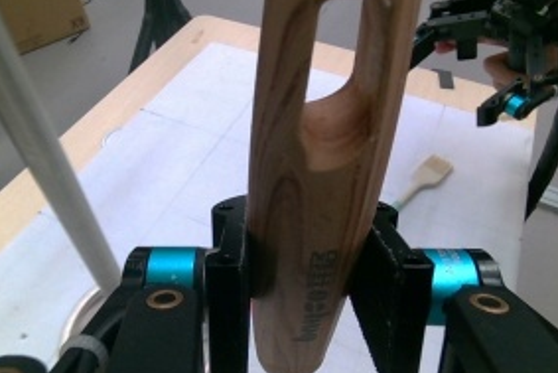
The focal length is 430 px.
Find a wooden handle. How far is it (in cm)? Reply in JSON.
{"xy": [320, 147], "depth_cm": 7.7}
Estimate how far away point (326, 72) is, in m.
0.652
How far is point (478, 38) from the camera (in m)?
0.382
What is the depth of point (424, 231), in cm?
46.9
